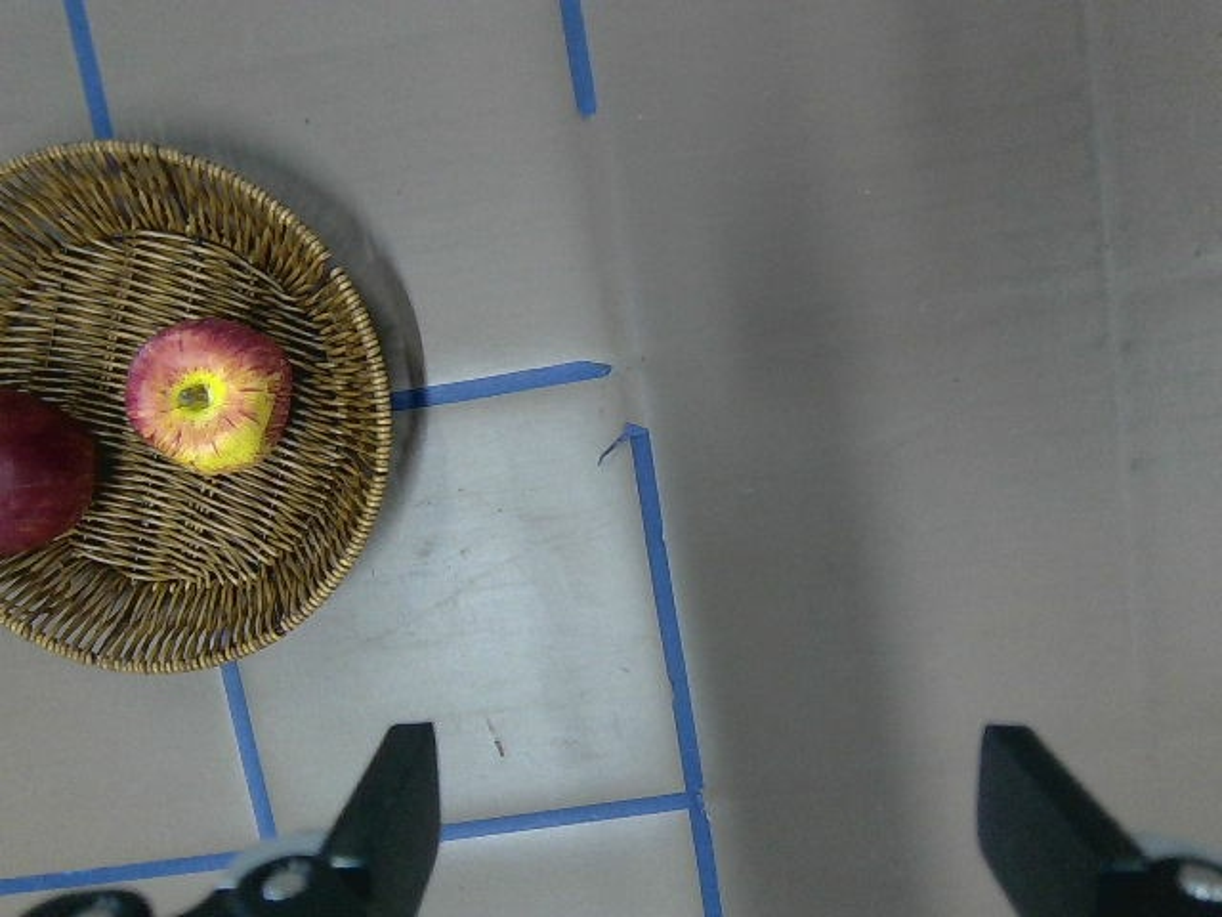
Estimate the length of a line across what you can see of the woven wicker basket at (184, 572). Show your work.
Real size: about 24.1 cm
Edges: (195, 159), (195, 667)
Size in the image = 667 - 159 = 508 px
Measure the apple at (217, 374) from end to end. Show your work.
Real size: about 6.7 cm
Edges: (175, 461), (243, 324)
Size in the image = sqrt((243 - 175)^2 + (461 - 324)^2) = 153 px
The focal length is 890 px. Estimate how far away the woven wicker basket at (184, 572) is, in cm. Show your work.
Distance = focal length * real size / size in the image = 890 * 24.1 / 508 = 42.2 cm
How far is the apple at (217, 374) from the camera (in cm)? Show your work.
Distance = focal length * real size / size in the image = 890 * 6.7 / 153 = 39.0 cm
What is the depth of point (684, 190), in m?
0.43
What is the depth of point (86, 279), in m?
0.44
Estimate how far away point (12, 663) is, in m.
0.48
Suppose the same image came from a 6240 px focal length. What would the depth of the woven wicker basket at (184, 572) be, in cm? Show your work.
Distance = focal length * real size / size in the image = 6240 * 24.1 / 508 = 296.0 cm
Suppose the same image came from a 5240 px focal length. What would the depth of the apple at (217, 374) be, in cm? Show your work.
Distance = focal length * real size / size in the image = 5240 * 6.7 / 153 = 229.5 cm
